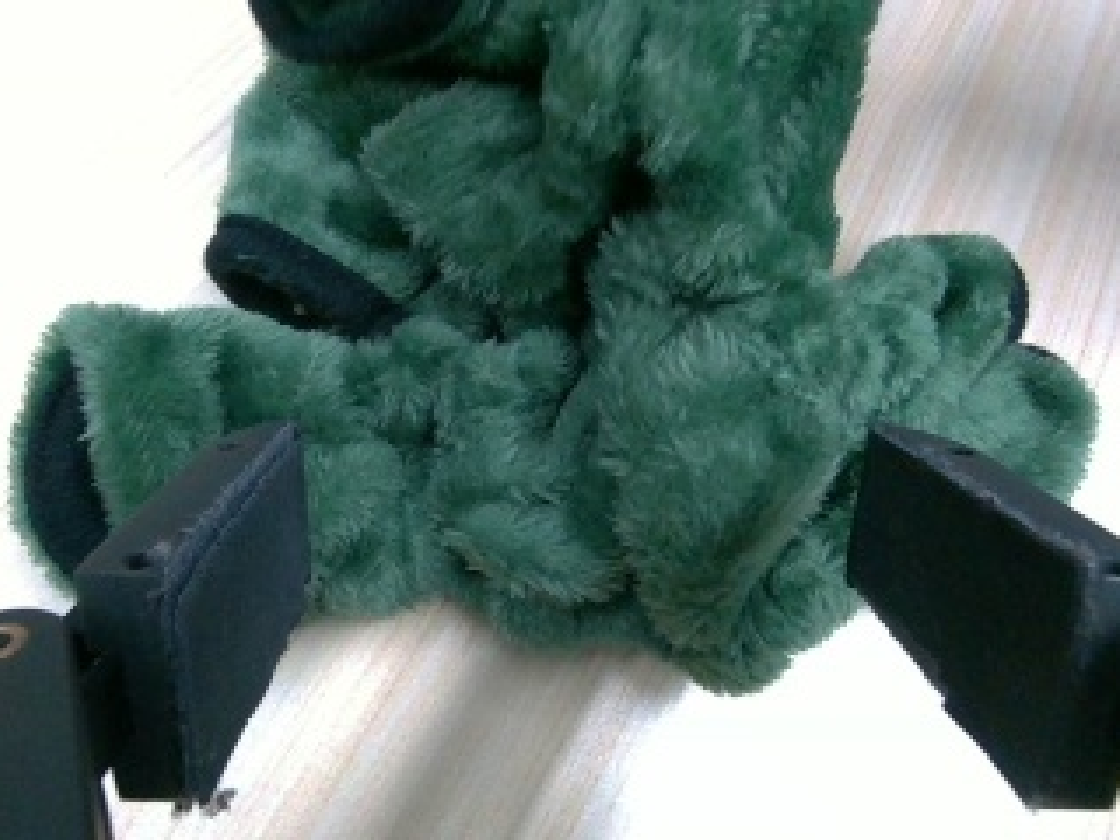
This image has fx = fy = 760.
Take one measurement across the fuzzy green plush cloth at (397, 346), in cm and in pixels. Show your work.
Physical size ≈ 18.0 cm
Endpoints: (43, 346), (1020, 346)
Size in pixels = 1020 - 43 = 977 px
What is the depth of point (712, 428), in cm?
10.3
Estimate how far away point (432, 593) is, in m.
0.14
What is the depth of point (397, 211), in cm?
13.3
